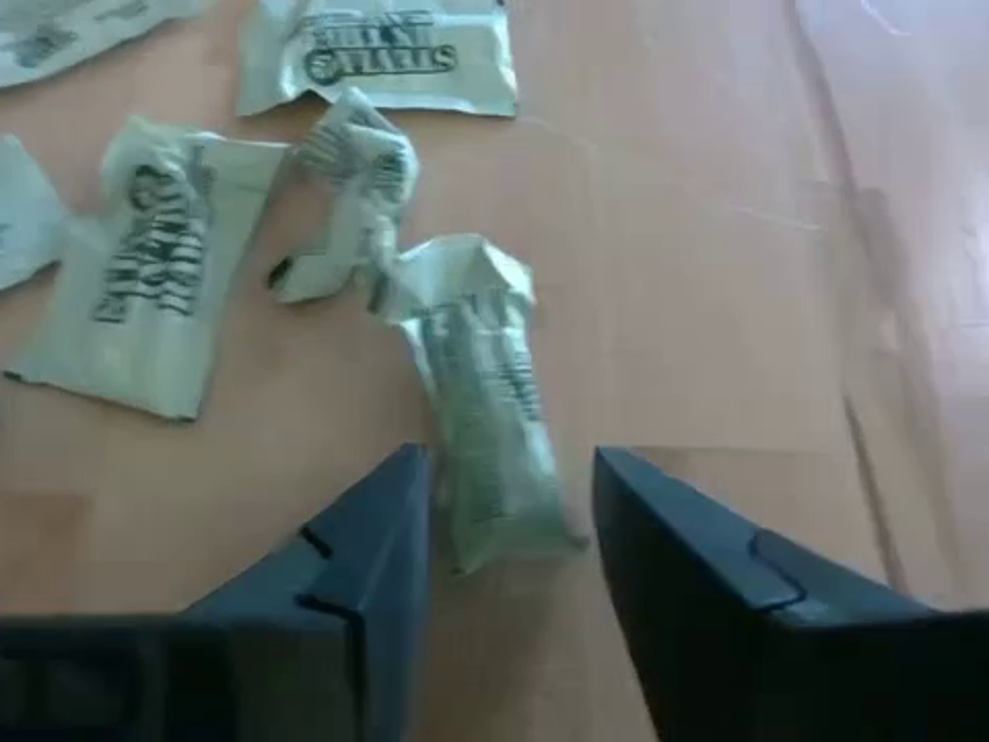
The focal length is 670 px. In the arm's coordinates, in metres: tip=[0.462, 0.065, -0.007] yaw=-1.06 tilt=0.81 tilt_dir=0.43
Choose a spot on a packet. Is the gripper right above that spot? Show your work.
Packet: pixel (483, 402)
Where the gripper would land: (526, 480)
Offset right in the image ≈ -0.008 m
Offset up in the image ≈ 0.011 m
Image right, in the arm's axes = (cos(yaw), sin(yaw)) = (cos(-1.06), sin(-1.06)) = (0.489, -0.872)
Image up, in the arm's axes = (-sin(yaw), cos(yaw)) = (0.872, 0.489)
Move = offset right × image right + offset up × image up = -0.008 × (0.489, -0.872) + 0.011 × (0.872, 0.489) = (0.006, 0.012) m
Goal = tip + move = (0.462, 0.065) + (0.006, 0.012) = (0.468, 0.077) m
Length of the move = √(0.006² + 0.012²) = 0.013 m
Lined up (within 0.02 m)? 0.013 < 0.02, so yes
